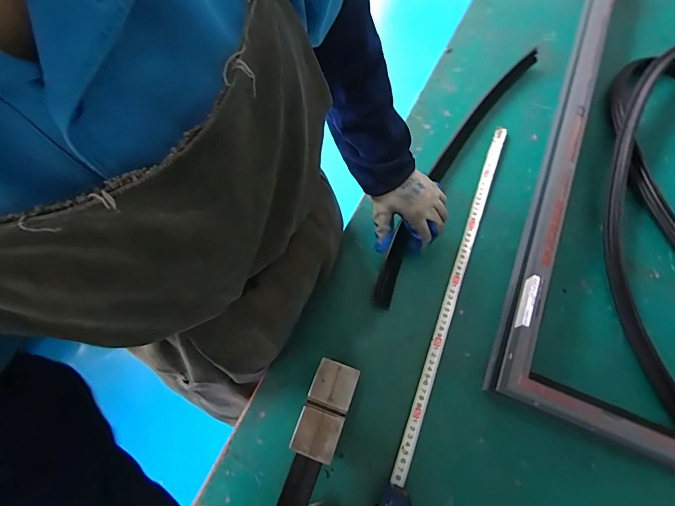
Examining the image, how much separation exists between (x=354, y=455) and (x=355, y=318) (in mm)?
176

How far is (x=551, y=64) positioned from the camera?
0.689 metres

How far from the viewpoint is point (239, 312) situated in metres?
0.370

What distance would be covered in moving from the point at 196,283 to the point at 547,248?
1.488 feet

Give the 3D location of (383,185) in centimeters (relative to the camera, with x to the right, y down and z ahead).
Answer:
(6.1, -8.9, 47.7)

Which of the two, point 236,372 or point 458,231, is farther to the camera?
point 458,231

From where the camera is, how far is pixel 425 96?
672 millimetres

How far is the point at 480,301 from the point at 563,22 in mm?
638

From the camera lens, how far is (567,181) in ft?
1.729

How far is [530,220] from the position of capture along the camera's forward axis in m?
0.563

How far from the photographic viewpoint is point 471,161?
63.0cm

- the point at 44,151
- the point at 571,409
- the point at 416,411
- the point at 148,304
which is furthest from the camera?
the point at 416,411

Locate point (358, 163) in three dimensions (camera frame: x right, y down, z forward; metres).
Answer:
(0.028, -0.118, 0.474)

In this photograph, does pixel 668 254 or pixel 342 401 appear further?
pixel 668 254

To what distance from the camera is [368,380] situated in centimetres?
49.6

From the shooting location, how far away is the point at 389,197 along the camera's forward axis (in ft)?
1.578

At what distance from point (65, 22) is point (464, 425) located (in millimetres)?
539

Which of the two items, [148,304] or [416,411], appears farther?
[416,411]

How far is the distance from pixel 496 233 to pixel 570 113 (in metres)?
0.243

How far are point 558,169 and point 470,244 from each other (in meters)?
0.177

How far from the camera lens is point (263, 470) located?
1.503ft

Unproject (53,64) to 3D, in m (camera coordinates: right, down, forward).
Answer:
(-0.097, -0.065, 0.125)

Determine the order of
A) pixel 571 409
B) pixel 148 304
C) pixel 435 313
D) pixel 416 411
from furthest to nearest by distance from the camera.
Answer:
pixel 435 313 > pixel 416 411 > pixel 571 409 > pixel 148 304
